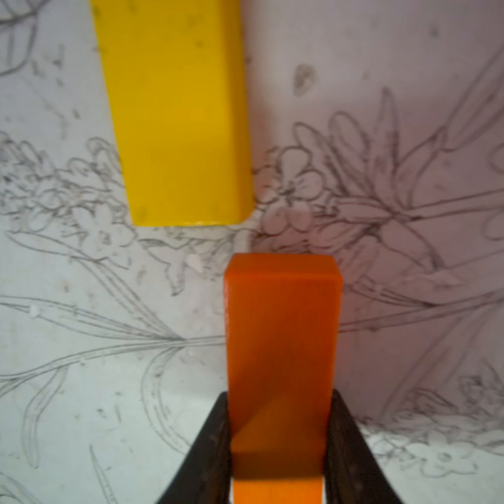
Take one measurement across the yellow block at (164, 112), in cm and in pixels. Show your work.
Physical span ≈ 3.5 cm
Opposite edges: (111, 116), (247, 106)
Apparent span = √((247 − 111)² + (116 − 106)²) = 136 px
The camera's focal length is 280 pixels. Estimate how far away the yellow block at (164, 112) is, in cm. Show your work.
Distance = focal length × physical span / apparent span = 280 × 3.5 / 136 = 7.2 cm
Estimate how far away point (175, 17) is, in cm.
6.4
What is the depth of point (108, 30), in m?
0.067
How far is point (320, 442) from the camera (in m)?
0.082
